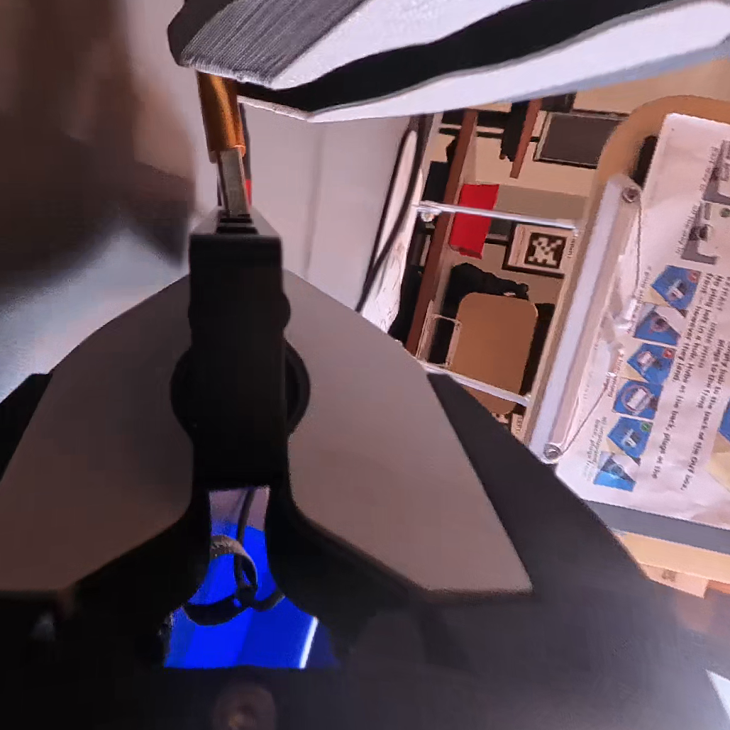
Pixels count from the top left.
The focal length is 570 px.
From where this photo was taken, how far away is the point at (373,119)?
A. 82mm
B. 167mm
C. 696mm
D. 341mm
D. 341mm

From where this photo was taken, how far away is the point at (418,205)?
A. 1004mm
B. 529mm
B. 529mm

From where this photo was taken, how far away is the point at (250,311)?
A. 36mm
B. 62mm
B. 62mm

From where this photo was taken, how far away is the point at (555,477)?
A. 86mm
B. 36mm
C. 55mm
A. 86mm

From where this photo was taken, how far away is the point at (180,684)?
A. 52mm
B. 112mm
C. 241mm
A. 52mm

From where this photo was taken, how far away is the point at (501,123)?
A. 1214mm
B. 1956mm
B. 1956mm

